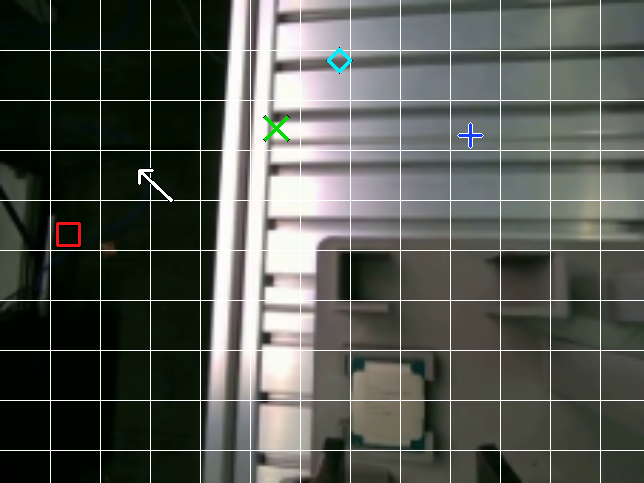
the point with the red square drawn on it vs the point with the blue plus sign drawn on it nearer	point with the blue plus sign drawn on it
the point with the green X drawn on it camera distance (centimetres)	27.9
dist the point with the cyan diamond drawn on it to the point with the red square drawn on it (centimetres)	120.7
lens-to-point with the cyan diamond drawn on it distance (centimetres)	27.9
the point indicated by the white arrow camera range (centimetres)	119.6
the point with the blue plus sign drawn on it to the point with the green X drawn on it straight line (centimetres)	13.3
